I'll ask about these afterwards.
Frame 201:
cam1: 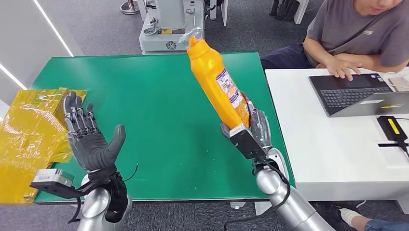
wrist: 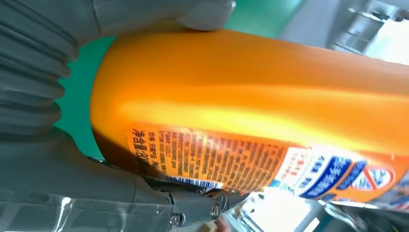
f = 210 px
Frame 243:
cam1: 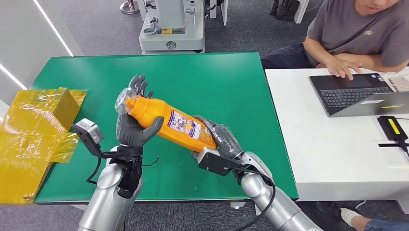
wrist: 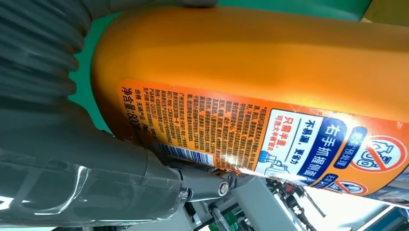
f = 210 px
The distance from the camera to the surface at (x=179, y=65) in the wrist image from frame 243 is 0.083 metres.
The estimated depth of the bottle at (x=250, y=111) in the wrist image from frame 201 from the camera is 0.074 metres.
